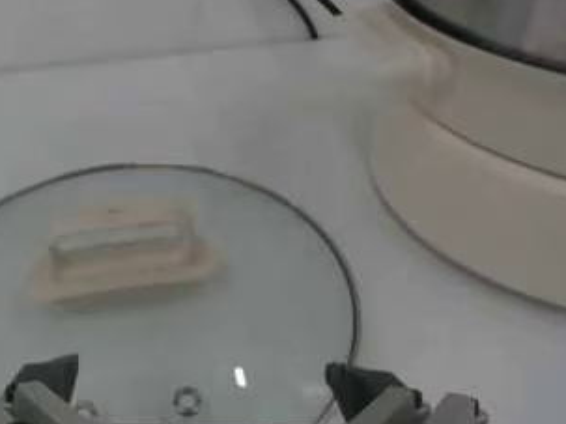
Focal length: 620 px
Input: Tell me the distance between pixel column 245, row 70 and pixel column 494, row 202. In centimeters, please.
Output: Looks like 33.3 cm.
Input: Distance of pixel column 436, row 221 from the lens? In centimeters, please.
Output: Estimated at 41.7 cm.
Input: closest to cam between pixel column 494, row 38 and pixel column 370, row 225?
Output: Pixel column 494, row 38 is nearer.
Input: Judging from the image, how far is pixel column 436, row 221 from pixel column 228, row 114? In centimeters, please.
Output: Around 22.8 cm, point to point.
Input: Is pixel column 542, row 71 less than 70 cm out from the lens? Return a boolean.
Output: True
